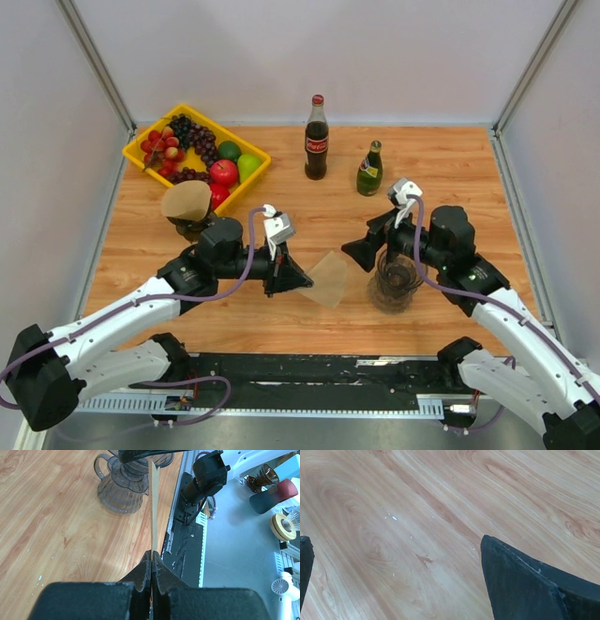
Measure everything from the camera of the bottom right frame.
For this image, determine the depth of the spot at (514,509). Answer: around 15.0 inches
In this picture, how far from the camera is the spot at (584,572)? Answer: around 13.8 inches
Tell me the distance from the viewpoint to the spot at (377,548). Answer: around 14.9 inches
please estimate depth for the spot at (366,503) Answer: around 15.8 inches
Please compute the straight-line distance between the spot at (514,509) and the spot at (584,572). Answer: around 4.1 inches
Based on this photo, what's the distance between the spot at (377,548) and the spot at (595,521)? Answer: around 10.6 inches
What's the z-distance of the spot at (595,521) from the camera? Answer: around 14.5 inches
Taking 20 inches as the threshold, is the spot at (575,466) beyond it from the camera? (Y/N) Answer: N
